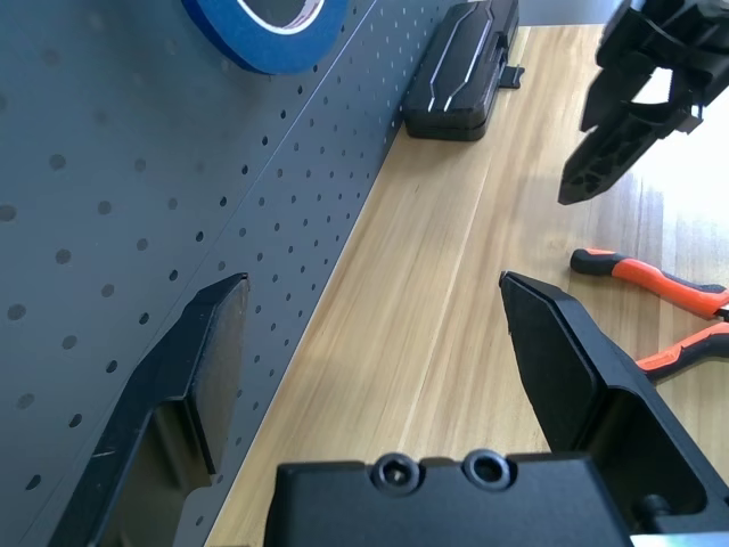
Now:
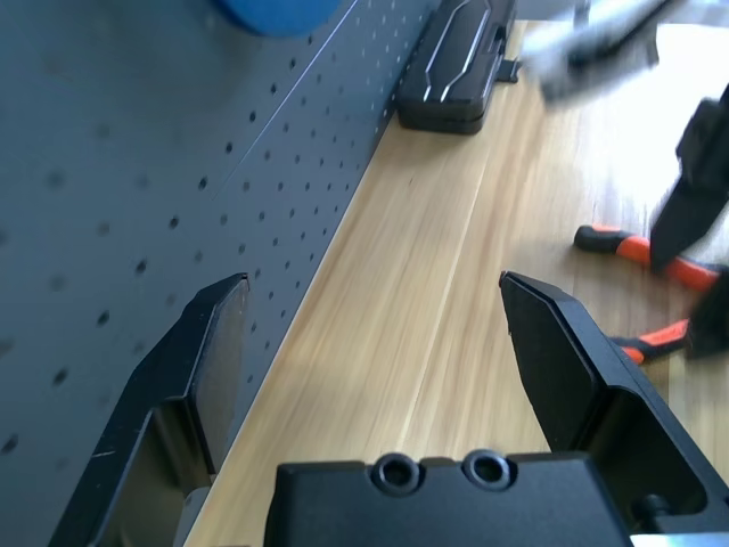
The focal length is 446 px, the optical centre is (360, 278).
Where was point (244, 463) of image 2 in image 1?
[267, 447]
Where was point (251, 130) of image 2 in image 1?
[263, 153]
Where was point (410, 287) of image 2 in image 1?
[416, 287]
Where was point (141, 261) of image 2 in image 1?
[173, 270]
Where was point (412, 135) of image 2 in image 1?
[419, 143]
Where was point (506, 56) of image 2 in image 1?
[509, 63]
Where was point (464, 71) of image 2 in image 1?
[466, 81]
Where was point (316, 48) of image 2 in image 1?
[321, 74]
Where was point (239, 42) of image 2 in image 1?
[251, 79]
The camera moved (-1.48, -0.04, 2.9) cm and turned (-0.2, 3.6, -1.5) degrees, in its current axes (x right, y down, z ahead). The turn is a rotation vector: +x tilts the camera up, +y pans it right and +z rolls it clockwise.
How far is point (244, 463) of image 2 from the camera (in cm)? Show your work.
Same point in image 1: (267, 447)
Lens distortion: small
Without the rotation = (267, 447) rotated by (0.2, -3.6, 1.5) degrees = (233, 445)
Disparity in y = 445 - 463 = -18 px
Pixels from centre = 445 - 278 = 167 px
Depth = (focal length * move down - pixels from centre * move ahead) / disparity = (446 * (-0.04) - 167 * 2.9) / (-18) = (-17.84 - 484.3) / (-18) = -502.14 / (-18) = 27.9 cm
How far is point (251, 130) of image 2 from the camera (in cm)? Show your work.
Same point in image 1: (263, 153)
Lens distortion: small
Without the rotation = (263, 153) rotated by (0.2, -3.6, 1.5) degrees = (237, 146)
Disparity in y = 146 - 130 = 16 px
Pixels from centre = 146 - 278 = -132 px
Depth = (focal length * move down - pixels from centre * move ahead) / disparity = (446 * (-0.04) - (-132) * 2.9) / 16 = (-17.84 - (-382.8)) / 16 = 364.96 / 16 = 22.8 cm
